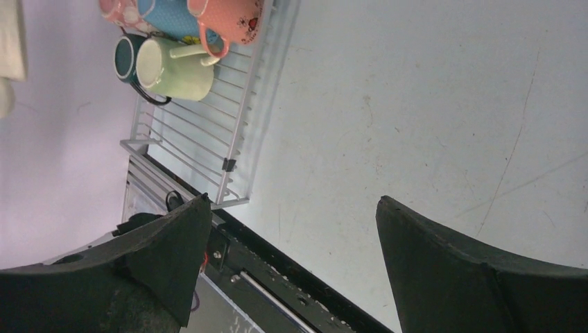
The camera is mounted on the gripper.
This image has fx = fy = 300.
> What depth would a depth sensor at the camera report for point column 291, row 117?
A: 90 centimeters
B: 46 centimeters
B
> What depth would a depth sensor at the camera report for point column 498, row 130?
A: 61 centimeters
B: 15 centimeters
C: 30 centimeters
C
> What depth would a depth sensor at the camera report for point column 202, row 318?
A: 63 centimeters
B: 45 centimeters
A
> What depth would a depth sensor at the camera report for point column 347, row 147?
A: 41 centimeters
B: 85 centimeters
A
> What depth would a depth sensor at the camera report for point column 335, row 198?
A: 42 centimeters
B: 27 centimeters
A
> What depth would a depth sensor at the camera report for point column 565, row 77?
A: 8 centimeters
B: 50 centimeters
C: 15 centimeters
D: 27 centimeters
D
